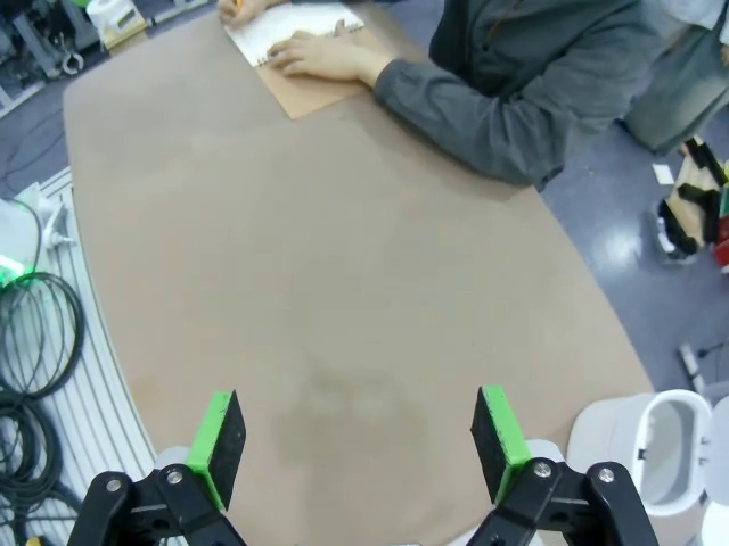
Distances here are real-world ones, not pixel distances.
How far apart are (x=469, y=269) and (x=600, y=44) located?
0.349 m

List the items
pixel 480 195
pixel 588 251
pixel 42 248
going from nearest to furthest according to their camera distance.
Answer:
pixel 480 195 → pixel 42 248 → pixel 588 251

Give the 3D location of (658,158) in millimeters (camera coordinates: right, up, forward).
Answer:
(1545, 663, 1704)

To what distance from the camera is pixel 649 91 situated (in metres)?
1.488

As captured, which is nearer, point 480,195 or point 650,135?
point 480,195

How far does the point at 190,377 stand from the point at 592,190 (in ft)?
5.746

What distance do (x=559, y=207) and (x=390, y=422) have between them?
144.0 cm

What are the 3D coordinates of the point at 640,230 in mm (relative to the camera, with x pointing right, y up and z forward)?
(1245, 246, 1561)

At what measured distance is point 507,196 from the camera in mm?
531

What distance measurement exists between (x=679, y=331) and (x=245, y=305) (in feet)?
5.965

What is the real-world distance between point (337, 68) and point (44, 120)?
1.908 meters

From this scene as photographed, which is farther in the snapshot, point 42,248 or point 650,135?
point 650,135

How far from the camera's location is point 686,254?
1.431 meters

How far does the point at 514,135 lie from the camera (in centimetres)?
47.0

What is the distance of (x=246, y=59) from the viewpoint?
581 mm

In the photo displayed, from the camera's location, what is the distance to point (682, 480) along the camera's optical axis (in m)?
0.330

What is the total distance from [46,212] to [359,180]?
24.30 inches

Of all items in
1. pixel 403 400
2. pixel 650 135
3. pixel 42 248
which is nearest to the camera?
pixel 403 400

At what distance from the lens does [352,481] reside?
41.6cm

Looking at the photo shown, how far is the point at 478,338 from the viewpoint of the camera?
18.57 inches

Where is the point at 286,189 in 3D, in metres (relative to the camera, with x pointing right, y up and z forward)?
(-0.100, 0.122, 0.514)

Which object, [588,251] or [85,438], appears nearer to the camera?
[85,438]

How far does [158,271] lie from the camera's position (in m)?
0.474
